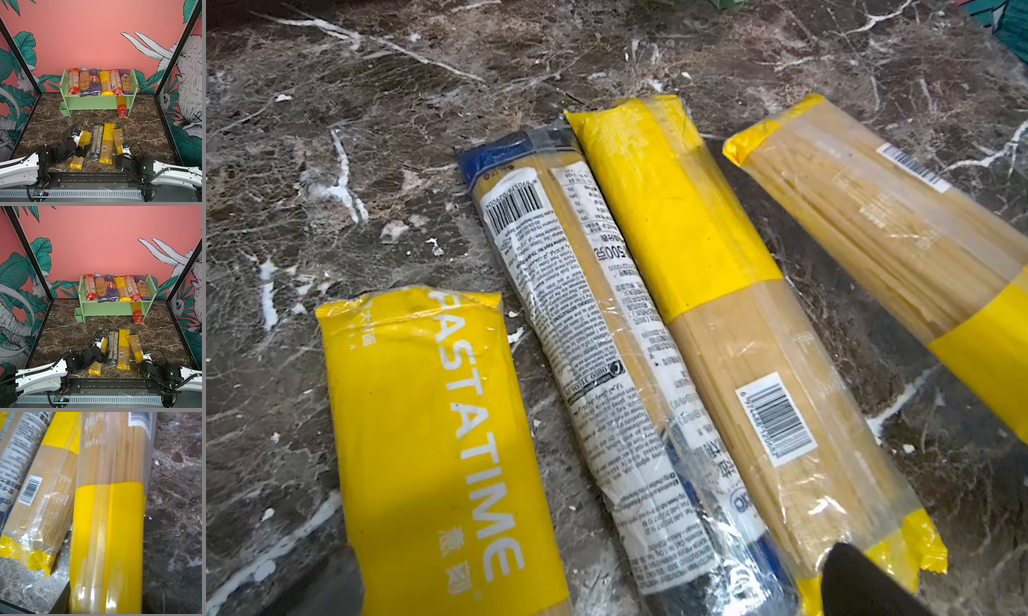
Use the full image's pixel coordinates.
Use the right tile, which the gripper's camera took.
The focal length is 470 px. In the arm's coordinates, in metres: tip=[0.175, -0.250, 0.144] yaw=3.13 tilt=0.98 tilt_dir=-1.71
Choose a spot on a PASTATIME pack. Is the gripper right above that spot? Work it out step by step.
PASTATIME pack: pixel (439, 462)
Spot straight below the gripper: (536, 576)
Error right in the picture ~ -0.042 m
Error up in the picture ~ 0.041 m
Picture right, in the arm's axes = (cos(yaw), sin(yaw)) = (cos(3.13), sin(3.13)) = (-1.000, 0.012)
Picture up, in the arm's axes = (-sin(yaw), cos(yaw)) = (-0.012, -1.000)
Move = error right * picture right + error up * picture up = -0.042 * (-1.000, 0.012) + 0.041 * (-0.012, -1.000) = (0.042, -0.042) m
New position = tip + move = (0.175, -0.250) + (0.042, -0.042) = (0.217, -0.292) m
Distance to move = sqrt(0.042**2 + (-0.042)**2) = 0.059 m
Lined up (within 0.02 m)? 0.059 >= 0.02, so no
